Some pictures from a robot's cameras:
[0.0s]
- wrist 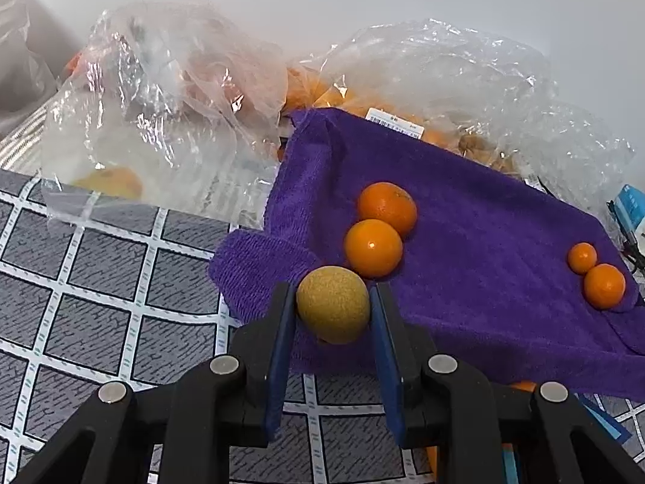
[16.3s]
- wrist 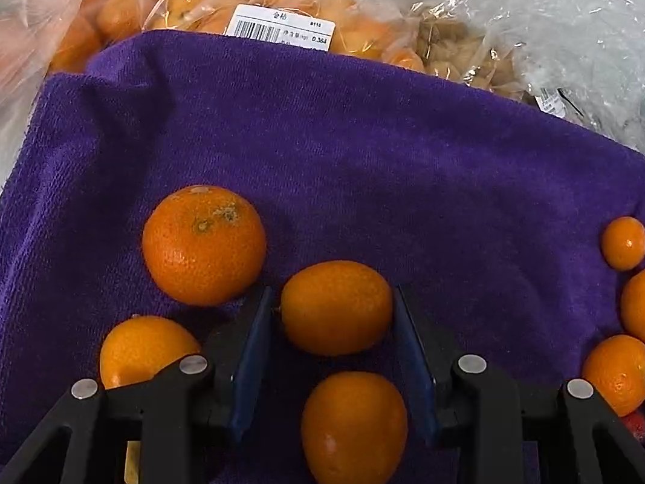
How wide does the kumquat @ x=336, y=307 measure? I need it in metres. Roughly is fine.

The estimated width of the kumquat @ x=336, y=307 is 0.03 m.

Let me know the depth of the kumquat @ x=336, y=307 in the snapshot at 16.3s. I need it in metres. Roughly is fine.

The depth of the kumquat @ x=336, y=307 in the snapshot at 16.3s is 0.11 m.

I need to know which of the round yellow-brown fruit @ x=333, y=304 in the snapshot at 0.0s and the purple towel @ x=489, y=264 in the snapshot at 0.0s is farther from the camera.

Depth comparison of the round yellow-brown fruit @ x=333, y=304 in the snapshot at 0.0s and the purple towel @ x=489, y=264 in the snapshot at 0.0s: the farther is the purple towel.

